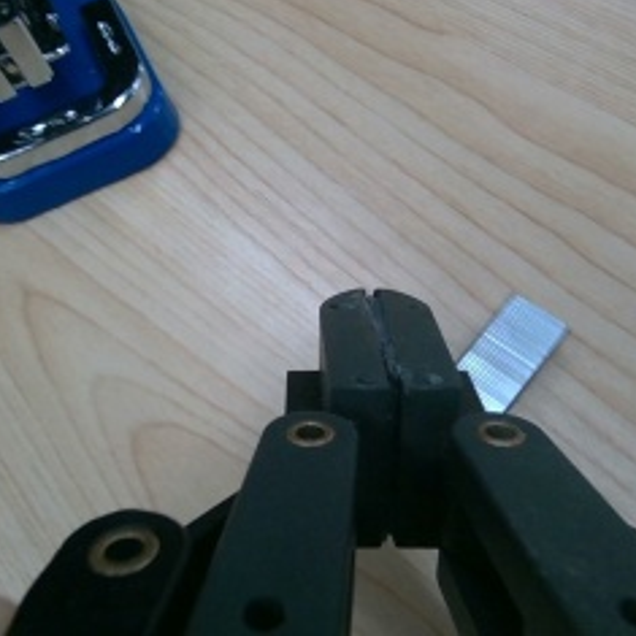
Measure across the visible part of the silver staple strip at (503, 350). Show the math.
Actual size ≈ 1.2 cm
Opposite edges: (483, 334), (534, 374)
Size in the image = sqrt((534 - 483)^2 + (374 - 334)^2) = 65 px
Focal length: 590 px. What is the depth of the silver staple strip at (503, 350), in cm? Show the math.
Depth = focal length * actual size / size in the image = 590 * 1.2 / 65 = 10.9 cm
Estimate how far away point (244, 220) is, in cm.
14.1
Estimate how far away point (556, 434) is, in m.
0.109
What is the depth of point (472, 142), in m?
0.145
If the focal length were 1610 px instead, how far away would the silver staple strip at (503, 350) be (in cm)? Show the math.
Depth = focal length * actual size / size in the image = 1610 * 1.2 / 65 = 29.7 cm
